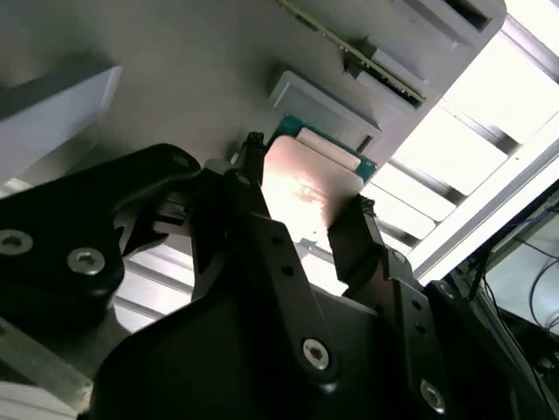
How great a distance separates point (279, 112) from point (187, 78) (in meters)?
0.048

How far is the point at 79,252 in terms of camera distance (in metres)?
0.065

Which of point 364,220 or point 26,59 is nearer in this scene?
point 364,220

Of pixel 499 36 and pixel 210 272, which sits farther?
pixel 499 36

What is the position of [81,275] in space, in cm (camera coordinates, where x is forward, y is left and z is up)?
(6.1, 3.5, -1.2)

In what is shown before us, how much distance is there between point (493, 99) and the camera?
7.04 inches

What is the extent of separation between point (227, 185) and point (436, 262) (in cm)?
19.1

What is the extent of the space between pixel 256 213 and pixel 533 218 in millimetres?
1092

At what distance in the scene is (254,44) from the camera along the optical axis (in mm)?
160

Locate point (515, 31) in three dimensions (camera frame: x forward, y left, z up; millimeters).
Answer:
(161, -112, 83)

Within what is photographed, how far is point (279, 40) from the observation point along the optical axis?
0.521 feet

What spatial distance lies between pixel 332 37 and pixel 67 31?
0.121 m

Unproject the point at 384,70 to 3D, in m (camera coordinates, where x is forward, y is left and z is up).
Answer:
(0.143, -0.044, 0.057)

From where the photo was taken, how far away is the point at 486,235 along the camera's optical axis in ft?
0.742

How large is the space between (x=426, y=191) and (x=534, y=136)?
2.48 inches

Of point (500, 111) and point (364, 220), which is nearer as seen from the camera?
point (364, 220)

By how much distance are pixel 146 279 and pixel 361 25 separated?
212 mm

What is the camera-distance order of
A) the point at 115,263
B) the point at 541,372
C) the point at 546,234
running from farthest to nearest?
the point at 541,372 → the point at 546,234 → the point at 115,263

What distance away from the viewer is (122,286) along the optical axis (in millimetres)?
256

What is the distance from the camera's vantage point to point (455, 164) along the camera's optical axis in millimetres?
200

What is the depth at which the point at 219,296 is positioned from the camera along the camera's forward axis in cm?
7.6

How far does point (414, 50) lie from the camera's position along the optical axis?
0.523ft

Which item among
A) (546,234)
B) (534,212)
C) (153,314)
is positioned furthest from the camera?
(546,234)
